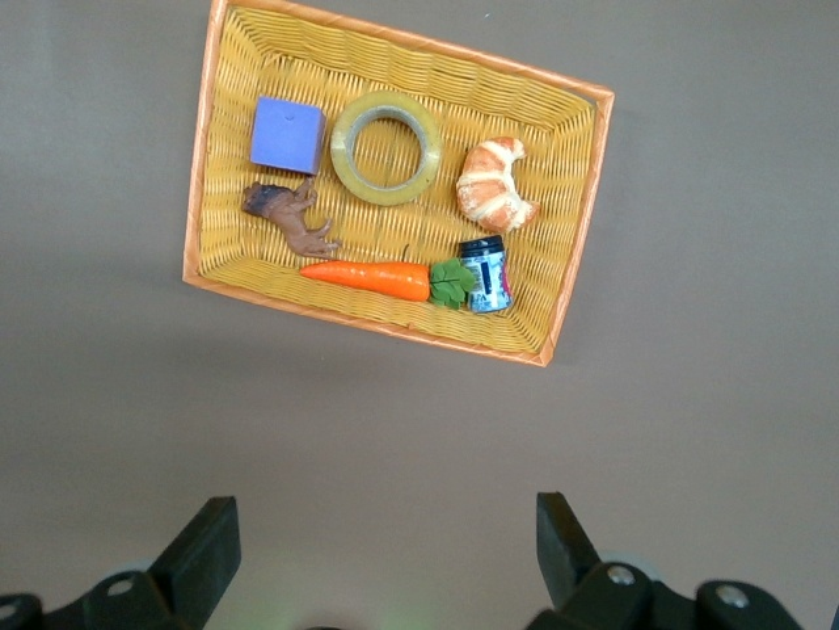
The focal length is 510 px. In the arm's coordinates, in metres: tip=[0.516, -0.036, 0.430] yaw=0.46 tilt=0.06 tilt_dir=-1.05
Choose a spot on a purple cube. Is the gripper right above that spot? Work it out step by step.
Purple cube: at (290, 127)
Spot straight below the gripper: (407, 308)
Error right in the image: about -0.112 m
Error up in the image: about 0.183 m
Image right, in the arm's axes = (cos(yaw), sin(yaw)) = (cos(0.46), sin(0.46)) = (0.896, 0.444)
Image up, in the arm's axes = (-sin(yaw), cos(yaw)) = (-0.444, 0.896)
Move = error right * image right + error up * image up = -0.112 * (0.896, 0.444) + 0.183 * (-0.444, 0.896) = (-0.182, 0.114) m
Goal = tip + move = (0.516, -0.036) + (-0.182, 0.114) = (0.334, 0.078) m
Length of the move = sqrt((-0.182)^2 + 0.114^2) = 0.215 m
Lined up (within 0.02 m)? 0.215 >= 0.02, so no
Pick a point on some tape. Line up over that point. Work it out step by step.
Tape: at (376, 105)
Spot straight below the gripper: (407, 308)
Error right in the image: about -0.029 m
Error up in the image: about 0.207 m
Image right, in the arm's axes = (cos(yaw), sin(yaw)) = (cos(0.46), sin(0.46)) = (0.896, 0.444)
Image up, in the arm's axes = (-sin(yaw), cos(yaw)) = (-0.444, 0.896)
Move = error right * image right + error up * image up = -0.029 * (0.896, 0.444) + 0.207 * (-0.444, 0.896) = (-0.118, 0.173) m
Goal = tip + move = (0.516, -0.036) + (-0.118, 0.173) = (0.398, 0.137) m
Length of the move = sqrt((-0.118)^2 + 0.173^2) = 0.209 m
Already lined up (within 0.02 m)? 0.209 >= 0.02, so no
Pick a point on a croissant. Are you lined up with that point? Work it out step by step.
Croissant: at (490, 202)
Spot straight below the gripper: (407, 308)
Error right in the image: about 0.088 m
Error up in the image: about 0.112 m
Image right, in the arm's axes = (cos(yaw), sin(yaw)) = (cos(0.46), sin(0.46)) = (0.896, 0.444)
Image up, in the arm's axes = (-sin(yaw), cos(yaw)) = (-0.444, 0.896)
Move = error right * image right + error up * image up = 0.088 * (0.896, 0.444) + 0.112 * (-0.444, 0.896) = (0.029, 0.139) m
Goal = tip + move = (0.516, -0.036) + (0.029, 0.139) = (0.545, 0.103) m
Length of the move = sqrt(0.029^2 + 0.139^2) = 0.142 m
Lined up (within 0.02 m)? 0.142 >= 0.02, so no
